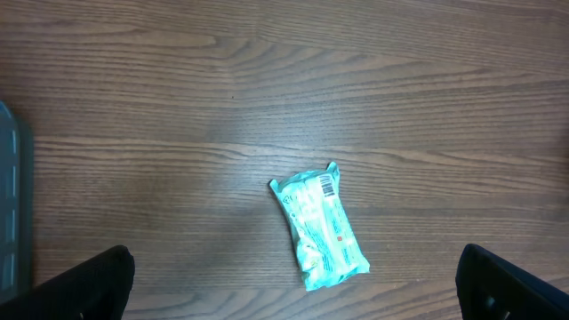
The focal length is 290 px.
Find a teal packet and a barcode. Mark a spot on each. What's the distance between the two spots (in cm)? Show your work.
Teal packet: at (331, 257), depth ≈ 30.9 cm
Barcode: at (324, 178), depth ≈ 32.0 cm
Gap across the image ≈ 8.4 cm
Depth gap = 32.0 - 30.9 = 1.1 cm
Straight-line distance = √(gap across the image² + depth gap²) = √(8.4² + 1.1²) = 8.5 cm
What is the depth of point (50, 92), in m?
0.294
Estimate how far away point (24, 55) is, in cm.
29.2
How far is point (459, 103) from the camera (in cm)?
38.4
